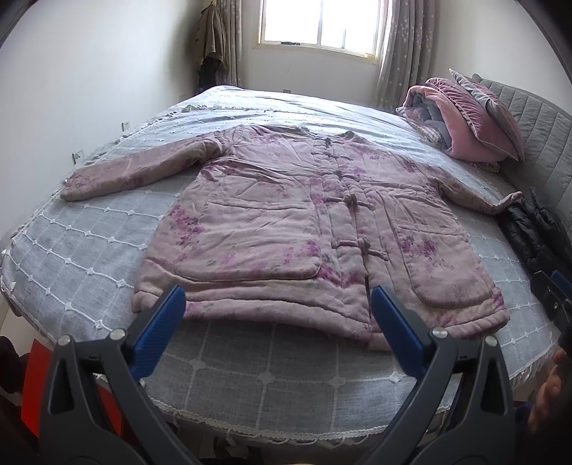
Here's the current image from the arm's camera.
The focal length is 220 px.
Query: Nearer to camera: pixel column 343, row 96, or pixel column 269, row 99?
Result: Pixel column 269, row 99.
Query: Tell me which of pixel column 338, row 368 and pixel column 375, row 157 sits nearer to the lens.
Result: Pixel column 338, row 368.
Query: nearer the camera? pixel column 445, row 210 or pixel column 364, row 287
Result: Pixel column 364, row 287.
Query: What's the distance to pixel column 368, row 60 from the camera position, in centimeters?
Result: ~179.7cm.
Query: If you measured straight from pixel column 343, row 96 to pixel column 364, row 287 with a ruler, what would you get, in centimeters?
Result: ~255.0cm.
Query: How far are pixel column 375, row 157 and pixel column 269, row 99 from each other, in centimeters?
Result: ~87.4cm.
